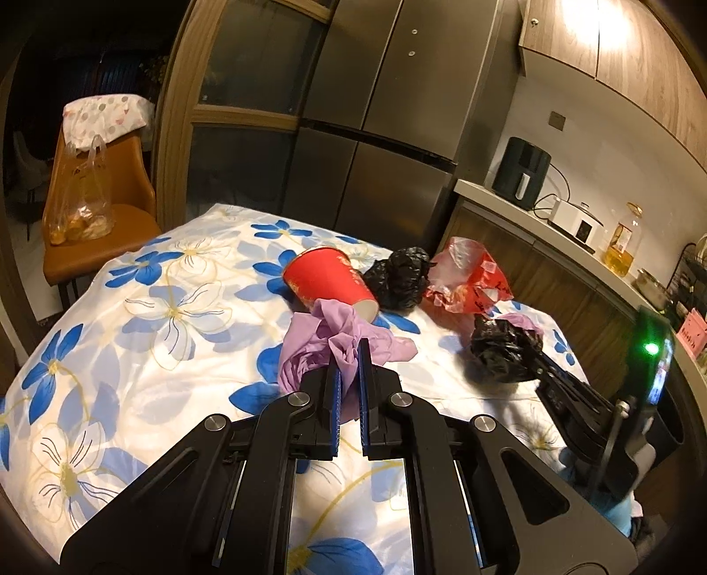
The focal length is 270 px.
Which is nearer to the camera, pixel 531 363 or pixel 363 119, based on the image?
pixel 531 363

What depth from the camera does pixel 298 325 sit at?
127 millimetres

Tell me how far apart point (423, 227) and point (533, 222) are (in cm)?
38.9

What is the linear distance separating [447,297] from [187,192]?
1022 mm

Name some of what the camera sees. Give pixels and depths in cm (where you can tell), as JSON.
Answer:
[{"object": "red plastic bag", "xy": [471, 283], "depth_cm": 30.3}, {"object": "black bag wad", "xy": [398, 277], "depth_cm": 30.0}, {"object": "red paper cup", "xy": [329, 281], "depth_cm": 24.9}, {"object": "bench", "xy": [133, 319], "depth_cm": 18.1}, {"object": "crumpled purple bag", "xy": [329, 350]}]

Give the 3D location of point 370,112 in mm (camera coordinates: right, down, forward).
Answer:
(70, -610, 831)

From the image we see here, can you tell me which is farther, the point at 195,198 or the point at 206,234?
the point at 195,198

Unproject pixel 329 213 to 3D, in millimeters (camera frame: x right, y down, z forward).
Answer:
(-84, -279, 1075)

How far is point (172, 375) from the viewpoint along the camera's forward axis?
0.521 ft

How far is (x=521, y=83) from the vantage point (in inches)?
36.32

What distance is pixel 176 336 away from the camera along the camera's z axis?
189mm

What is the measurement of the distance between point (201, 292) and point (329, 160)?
90.6 centimetres

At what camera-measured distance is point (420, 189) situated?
2.709 ft

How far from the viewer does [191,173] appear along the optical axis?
2.806ft

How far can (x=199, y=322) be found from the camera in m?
0.21

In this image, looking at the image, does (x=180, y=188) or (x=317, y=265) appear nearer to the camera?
(x=317, y=265)

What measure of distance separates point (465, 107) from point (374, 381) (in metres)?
0.87

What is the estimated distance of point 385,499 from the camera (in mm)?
135
